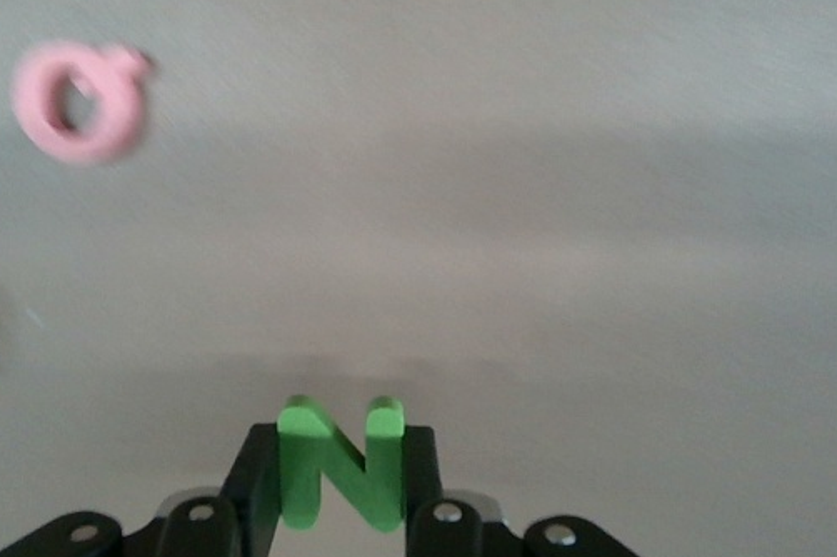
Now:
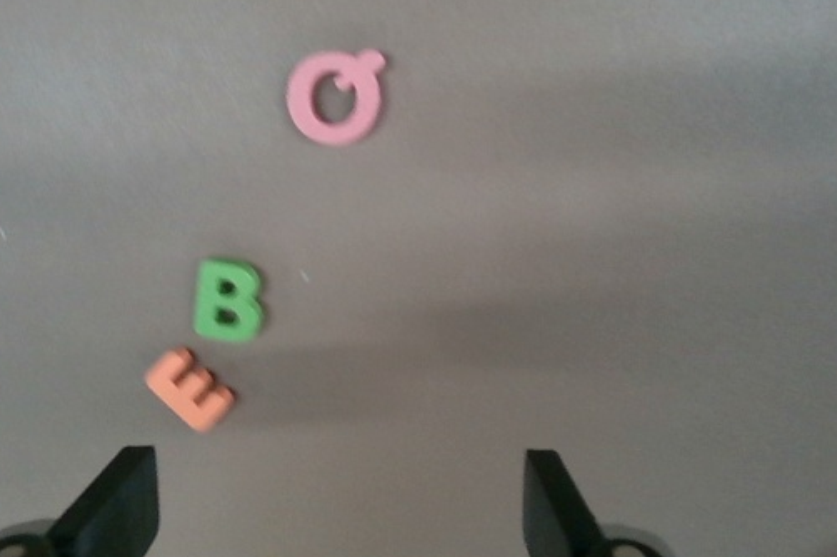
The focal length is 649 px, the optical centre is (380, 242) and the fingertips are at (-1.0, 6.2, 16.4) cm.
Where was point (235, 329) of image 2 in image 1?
out of view
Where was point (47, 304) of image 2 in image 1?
out of view
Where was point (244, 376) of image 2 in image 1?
out of view
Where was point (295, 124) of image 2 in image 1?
[23, 127]
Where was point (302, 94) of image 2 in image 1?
[31, 91]
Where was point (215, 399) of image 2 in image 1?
out of view
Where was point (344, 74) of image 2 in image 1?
[85, 72]
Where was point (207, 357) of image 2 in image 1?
out of view
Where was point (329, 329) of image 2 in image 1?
[60, 386]
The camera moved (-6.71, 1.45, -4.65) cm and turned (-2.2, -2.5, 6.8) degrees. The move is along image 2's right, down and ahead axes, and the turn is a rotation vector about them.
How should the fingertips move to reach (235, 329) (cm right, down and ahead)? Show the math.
In image 1: out of view, so can't triangulate
Depth ≈ 25.2 cm
Right of the camera = (x − centre x) × depth / focal length = (235 − 380) × 25.2 / 649 = -5.6 cm
Down from the camera = (y − centre y) × depth / focal length = (329 − 242) × 25.2 / 649 = 3.4 cm
Offset = (right, down, depth) − fingertips = (-5.6, 3.4, 25.2) − (-1.0, 6.2, 16.4) = (-4.6, -2.8, 8.8) cm
If I closed now, would that point be between the fingertips? no
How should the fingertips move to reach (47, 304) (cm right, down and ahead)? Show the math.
In image 1: out of view, so can't triangulate
Depth ≈ 26.7 cm
Right of the camera = (x − centre x) × depth / focal length = (47 − 380) × 26.7 / 649 = -13.7 cm
Down from the camera = (y − centre y) × depth / focal length = (304 − 242) × 26.7 / 649 = 2.6 cm
Offset = (right, down, depth) − fingertips = (-13.7, 2.6, 26.7) − (-1.0, 6.2, 16.4) = (-12.7, -3.6, 10.3) cm
If I closed now, would that point be between the fingertips? no
